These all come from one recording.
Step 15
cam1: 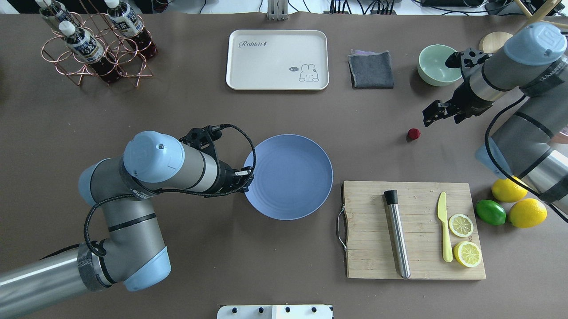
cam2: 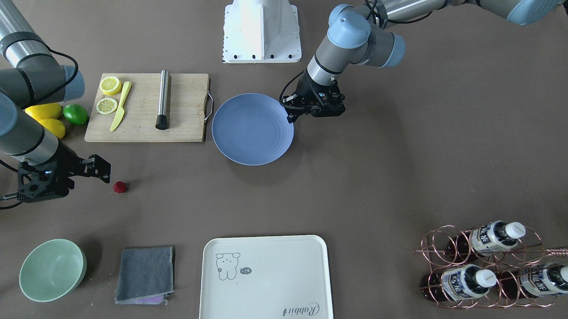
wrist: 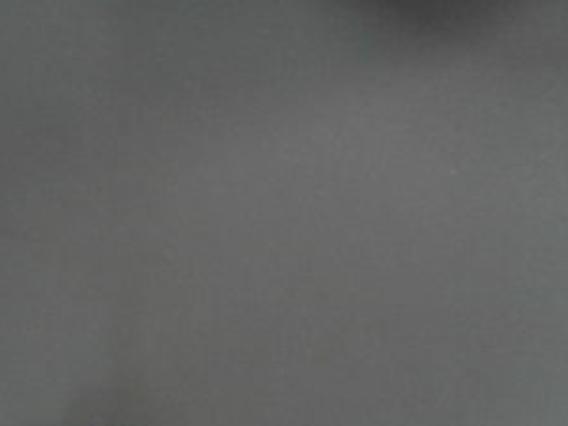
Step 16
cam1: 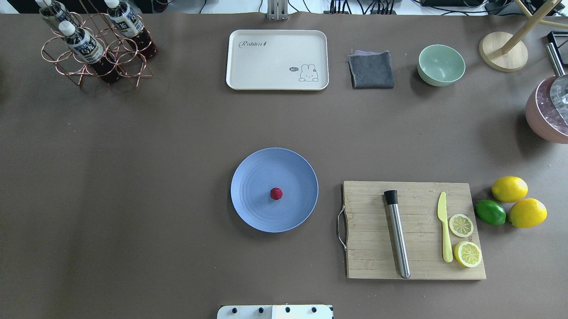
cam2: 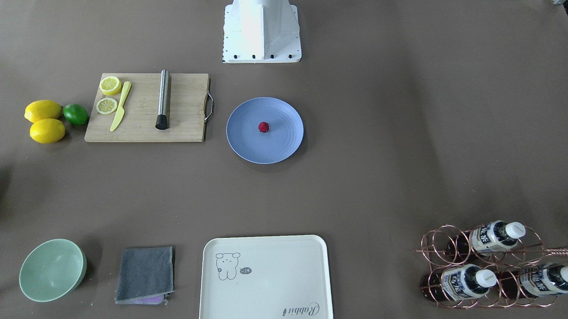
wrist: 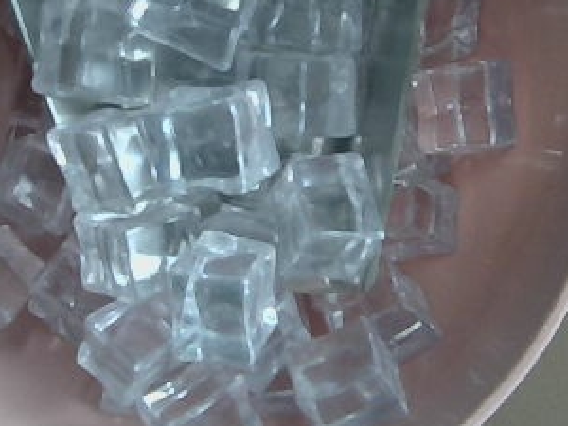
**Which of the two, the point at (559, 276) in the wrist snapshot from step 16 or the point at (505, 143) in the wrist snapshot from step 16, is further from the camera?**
the point at (505, 143) in the wrist snapshot from step 16

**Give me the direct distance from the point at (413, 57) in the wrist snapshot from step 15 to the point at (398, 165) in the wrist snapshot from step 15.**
2.7 cm

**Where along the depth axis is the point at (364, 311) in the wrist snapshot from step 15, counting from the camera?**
21.7 cm

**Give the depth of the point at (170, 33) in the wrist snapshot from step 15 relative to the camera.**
21.6 cm

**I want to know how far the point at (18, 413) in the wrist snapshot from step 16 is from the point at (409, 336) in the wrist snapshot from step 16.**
10.7 cm

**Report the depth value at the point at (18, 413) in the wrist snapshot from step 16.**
23.9 cm

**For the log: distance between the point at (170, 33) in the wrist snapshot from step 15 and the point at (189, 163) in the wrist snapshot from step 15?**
3.3 cm

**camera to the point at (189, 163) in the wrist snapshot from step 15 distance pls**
21.7 cm

